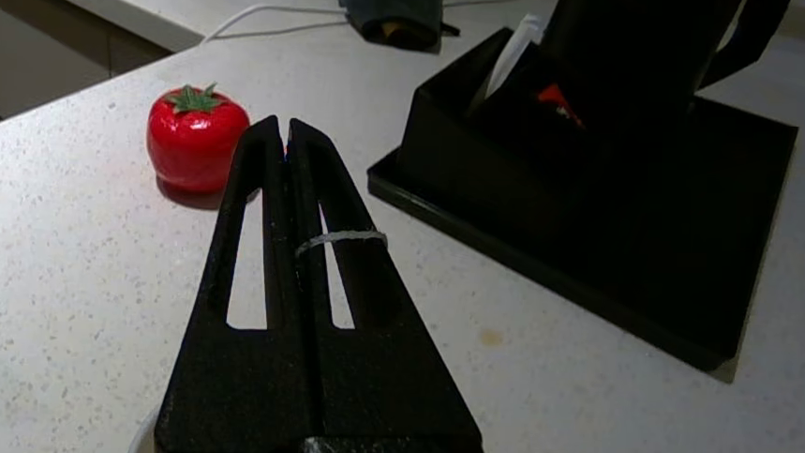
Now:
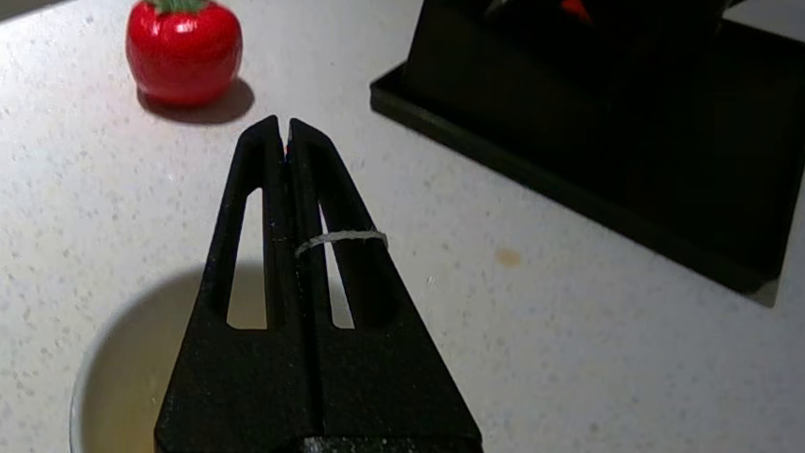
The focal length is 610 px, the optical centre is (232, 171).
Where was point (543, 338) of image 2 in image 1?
[521, 414]
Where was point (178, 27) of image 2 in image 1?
[194, 125]
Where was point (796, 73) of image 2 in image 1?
[765, 150]
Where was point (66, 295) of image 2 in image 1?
[97, 376]
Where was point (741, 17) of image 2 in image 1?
[712, 95]
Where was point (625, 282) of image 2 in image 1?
[597, 360]
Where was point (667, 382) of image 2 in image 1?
out of view
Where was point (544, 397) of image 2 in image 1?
out of view
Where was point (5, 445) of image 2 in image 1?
out of view
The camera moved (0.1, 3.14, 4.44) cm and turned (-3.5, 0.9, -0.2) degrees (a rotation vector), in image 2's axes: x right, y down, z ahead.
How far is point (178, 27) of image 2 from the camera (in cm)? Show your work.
Match in image 1: (194, 125)
Lens distortion: small
Without the rotation = (194, 125) rotated by (3.5, -0.9, 0.2) degrees = (184, 87)
Shift in y = 87 - 27 = 60 px
Pixels from centre = 87 - 171 = -84 px
Depth = (focal length * move down - pixels from centre * move ahead) / shift = (610 * 3.14 - (-84) * 4.44) / 60 = (1915.4 - (-372.96)) / 60 = 2288.36 / 60 = 38.1 cm
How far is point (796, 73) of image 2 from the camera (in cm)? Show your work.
Match in image 1: (765, 150)
Lens distortion: too large to triangulate
Depth by eye: about 49.1 cm
